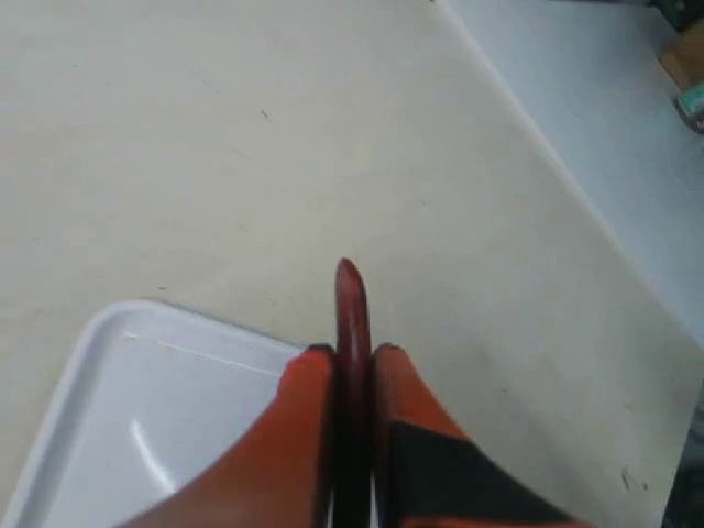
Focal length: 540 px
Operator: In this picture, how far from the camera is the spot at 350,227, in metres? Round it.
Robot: 0.46 m from the camera.
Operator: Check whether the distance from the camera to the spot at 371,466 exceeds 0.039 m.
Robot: Yep
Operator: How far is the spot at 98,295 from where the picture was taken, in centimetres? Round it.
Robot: It's about 31 cm away.
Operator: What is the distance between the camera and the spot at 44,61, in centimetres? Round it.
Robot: Approximately 37 cm.
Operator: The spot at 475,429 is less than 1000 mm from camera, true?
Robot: Yep
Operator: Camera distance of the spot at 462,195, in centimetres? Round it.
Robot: 58 cm from the camera.
